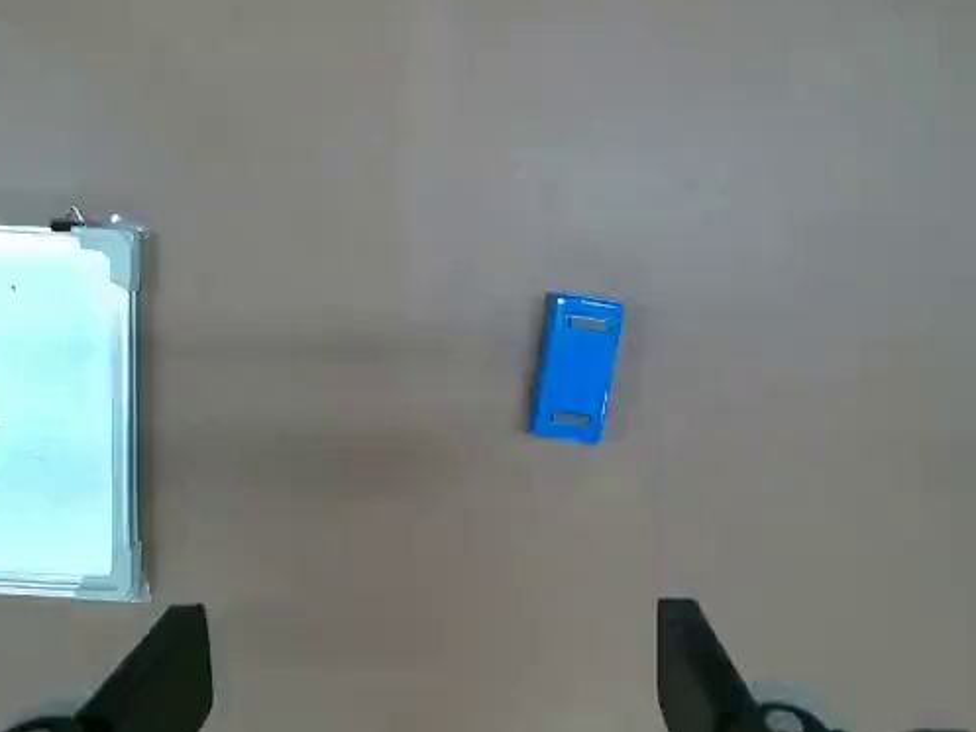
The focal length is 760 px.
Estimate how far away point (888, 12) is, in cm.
56.3
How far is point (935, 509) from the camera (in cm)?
60.6
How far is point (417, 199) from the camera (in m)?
0.58
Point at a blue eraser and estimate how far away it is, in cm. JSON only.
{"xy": [582, 324], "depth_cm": 55.6}
